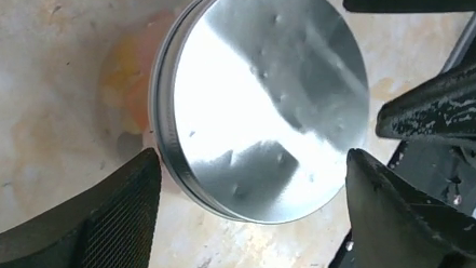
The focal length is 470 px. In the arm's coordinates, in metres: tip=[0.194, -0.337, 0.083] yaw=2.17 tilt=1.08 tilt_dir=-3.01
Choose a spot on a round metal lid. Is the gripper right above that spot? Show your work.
Round metal lid: pixel (260, 92)
Going straight down, the gripper lands at: (253, 161)
Offset right in the picture ≈ 0.000 m
Offset up in the picture ≈ 0.022 m
Picture right, in the arm's axes = (cos(yaw), sin(yaw)) = (cos(2.17), sin(2.17)) = (-0.564, 0.826)
Picture up, in the arm's axes = (-sin(yaw), cos(yaw)) = (-0.826, -0.564)
Move = offset right × picture right + offset up × picture up = 0.000 × (-0.564, 0.826) + 0.022 × (-0.826, -0.564) = (-0.018, -0.012) m
Target = tip + move = (0.194, -0.337) + (-0.018, -0.012) = (0.176, -0.349) m
Length of the move = √((-0.018)² + (-0.012)²) = 0.022 m
Lined up (within 0.02 m)? 0.022 ≥ 0.02, so no
